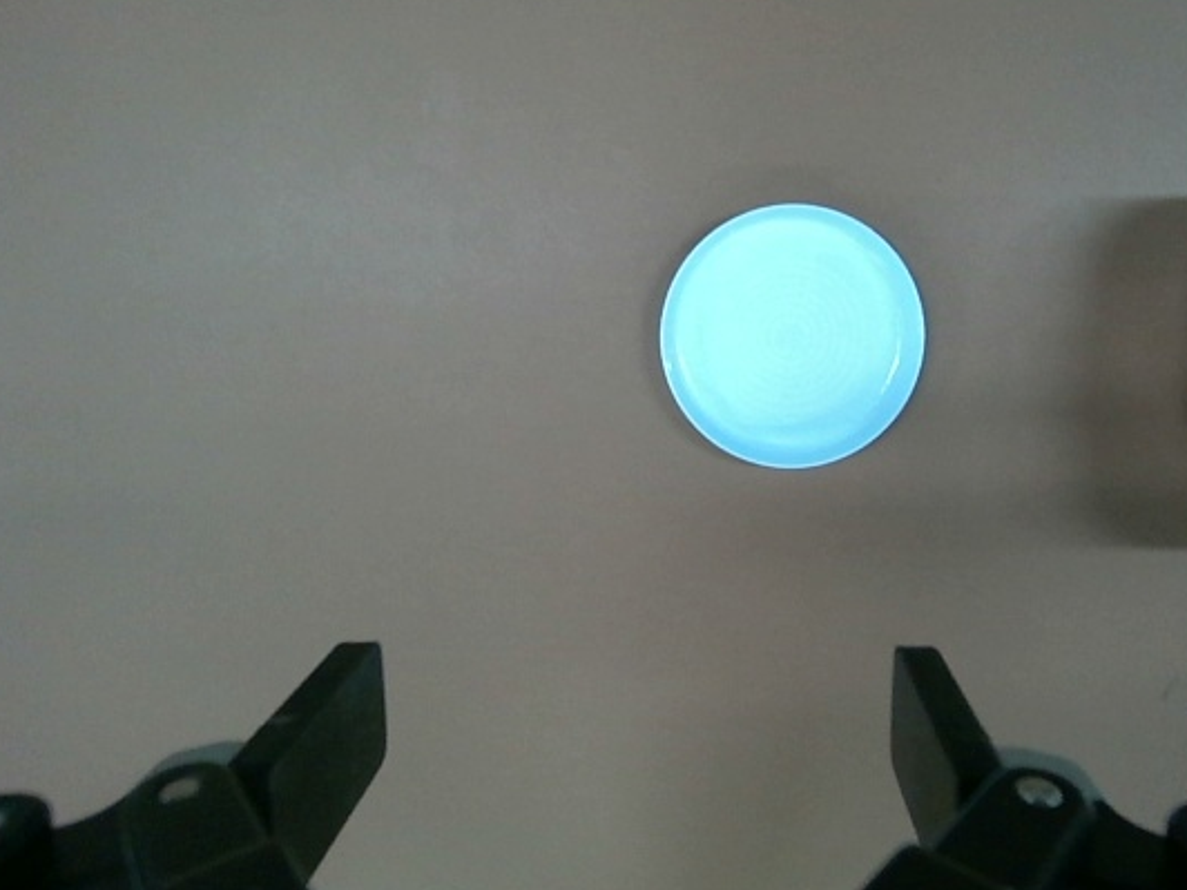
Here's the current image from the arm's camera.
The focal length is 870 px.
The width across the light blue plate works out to 187 millimeters.
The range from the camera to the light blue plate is 623 millimeters.
